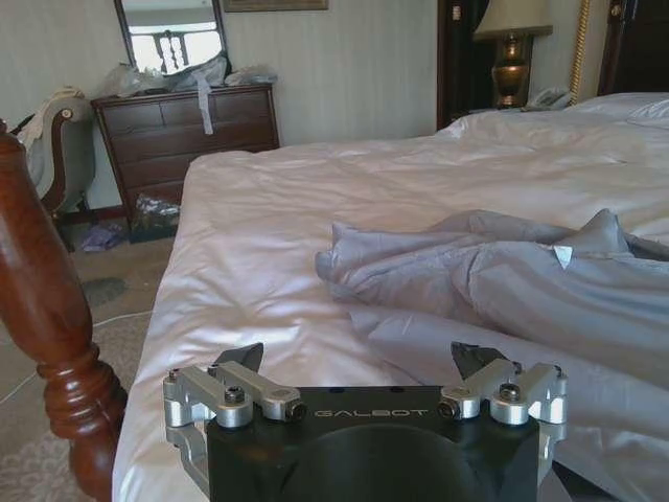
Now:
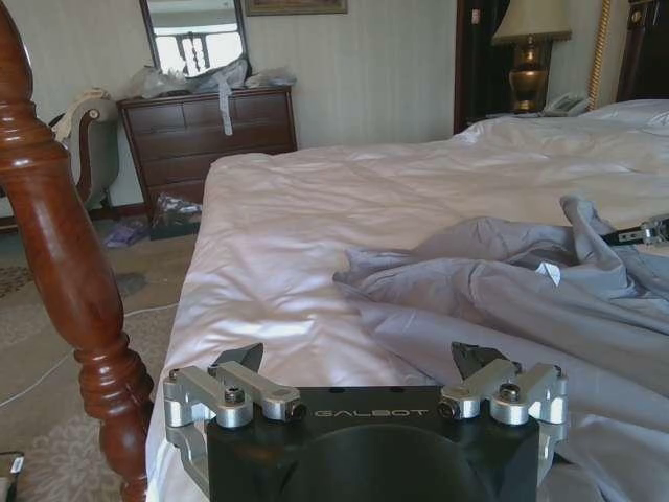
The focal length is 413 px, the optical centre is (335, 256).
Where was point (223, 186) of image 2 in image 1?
[201, 185]
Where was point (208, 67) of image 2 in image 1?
[186, 65]
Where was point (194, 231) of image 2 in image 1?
[174, 233]
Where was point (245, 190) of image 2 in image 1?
[225, 189]
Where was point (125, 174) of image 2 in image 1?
[102, 175]
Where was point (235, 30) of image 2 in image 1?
[214, 29]
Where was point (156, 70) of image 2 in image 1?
[132, 68]
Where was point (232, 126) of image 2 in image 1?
[212, 124]
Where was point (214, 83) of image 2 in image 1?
[193, 81]
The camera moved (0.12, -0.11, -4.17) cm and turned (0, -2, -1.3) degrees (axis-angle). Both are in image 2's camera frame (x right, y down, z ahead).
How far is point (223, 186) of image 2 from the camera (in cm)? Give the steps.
Same point in image 1: (201, 185)
Lens distortion: small
Without the rotation = (201, 185) rotated by (0, 2, 1.3) degrees = (218, 183)
Parallax in x = 218 - 223 = -5 px, too small to triangulate
Estimated depth ≈ 121.0 cm
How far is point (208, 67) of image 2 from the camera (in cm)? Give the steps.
Same point in image 1: (186, 65)
Lens distortion: small
Without the rotation = (186, 65) rotated by (0, 2, 1.3) degrees = (206, 64)
Parallax in y = 64 - 67 = -3 px, too small to triangulate
Estimated depth ≈ 316.1 cm
